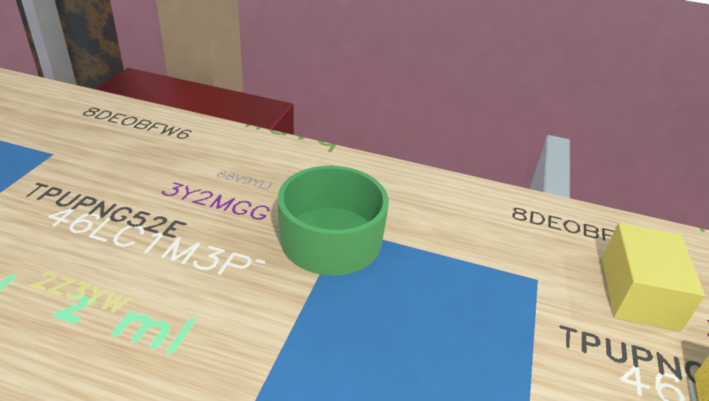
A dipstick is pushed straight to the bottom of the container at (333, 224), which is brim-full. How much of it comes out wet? about 0.032 m
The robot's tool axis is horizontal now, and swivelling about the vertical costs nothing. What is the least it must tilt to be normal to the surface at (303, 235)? about 1 degree
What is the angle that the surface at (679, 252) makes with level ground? about 0 degrees
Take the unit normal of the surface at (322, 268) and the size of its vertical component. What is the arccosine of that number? about 87 degrees
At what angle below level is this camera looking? about 38 degrees
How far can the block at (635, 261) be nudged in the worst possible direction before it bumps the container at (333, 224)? about 0.139 m
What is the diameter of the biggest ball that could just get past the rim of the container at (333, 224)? about 0.060 m
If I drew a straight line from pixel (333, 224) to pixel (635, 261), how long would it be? about 0.180 m
